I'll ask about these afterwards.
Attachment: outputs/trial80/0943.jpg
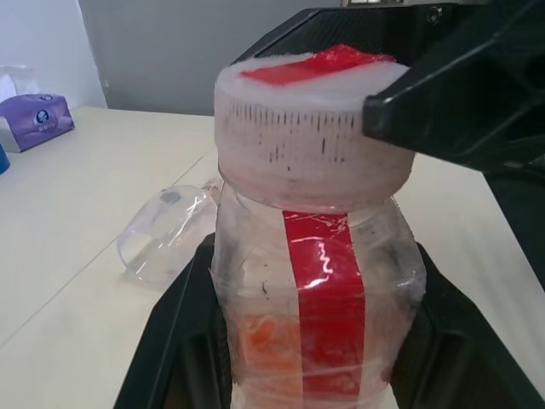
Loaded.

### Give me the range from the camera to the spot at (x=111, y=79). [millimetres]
789

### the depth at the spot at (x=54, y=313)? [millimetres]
268

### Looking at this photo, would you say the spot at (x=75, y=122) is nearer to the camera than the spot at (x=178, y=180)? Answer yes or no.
No

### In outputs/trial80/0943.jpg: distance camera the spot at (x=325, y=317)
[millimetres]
57

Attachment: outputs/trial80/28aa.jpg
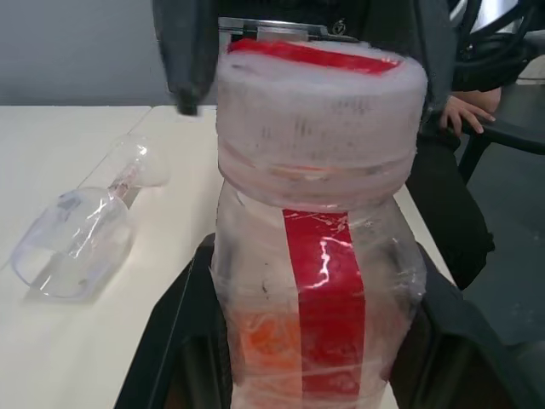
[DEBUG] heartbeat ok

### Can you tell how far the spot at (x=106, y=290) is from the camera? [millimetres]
274

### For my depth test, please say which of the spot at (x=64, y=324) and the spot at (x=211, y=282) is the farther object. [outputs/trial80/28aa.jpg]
spot at (x=64, y=324)

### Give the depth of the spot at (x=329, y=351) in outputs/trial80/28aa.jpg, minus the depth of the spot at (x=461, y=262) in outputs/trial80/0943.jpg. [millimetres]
-241

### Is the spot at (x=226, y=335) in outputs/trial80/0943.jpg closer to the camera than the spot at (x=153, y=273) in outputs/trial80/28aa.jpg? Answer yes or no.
Yes

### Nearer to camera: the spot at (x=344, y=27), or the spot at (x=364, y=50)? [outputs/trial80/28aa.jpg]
spot at (x=364, y=50)

